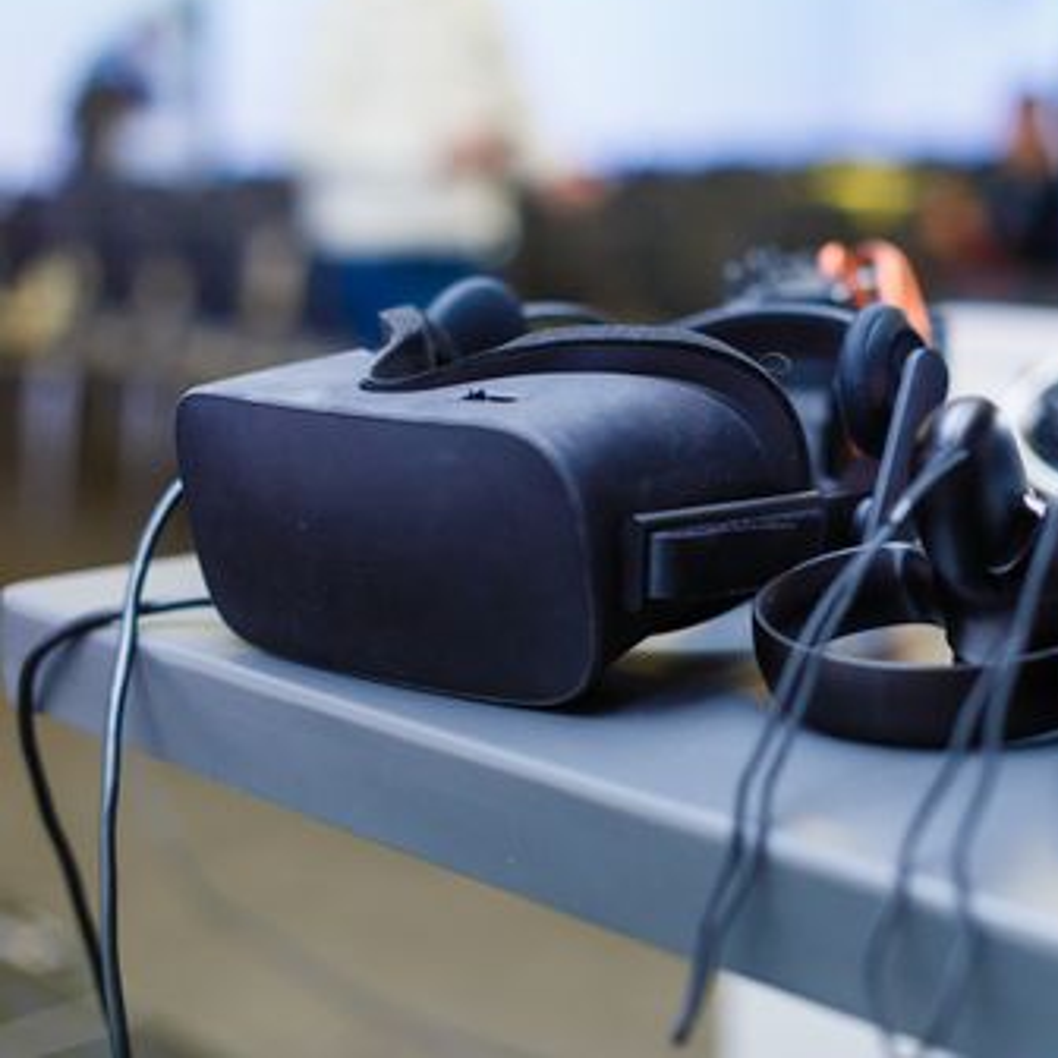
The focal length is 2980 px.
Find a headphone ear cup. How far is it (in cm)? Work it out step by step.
Location: (873, 373)
Endpoints: (858, 445), (886, 307)
Size in pixels = √((886 − 858)² + (445 − 307)²) = 141 px
True size ≈ 4.6 cm
Distance = focal length × true size ÷ size in pixels = 2980 × 4.6 ÷ 141 = 97.2 cm
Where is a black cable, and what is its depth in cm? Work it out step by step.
Location: (779, 747)
Endpoints: (672, 1037), (936, 458)
Size in pixels = √((936 − 672)² + (1037 − 458)²) = 636 px
True size ≈ 18.3 cm
Distance = focal length × true size ÷ size in pixels = 2980 × 18.3 ÷ 636 = 85.7 cm
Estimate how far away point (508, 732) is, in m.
0.906
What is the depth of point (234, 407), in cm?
97.6
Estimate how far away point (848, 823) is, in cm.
82.2
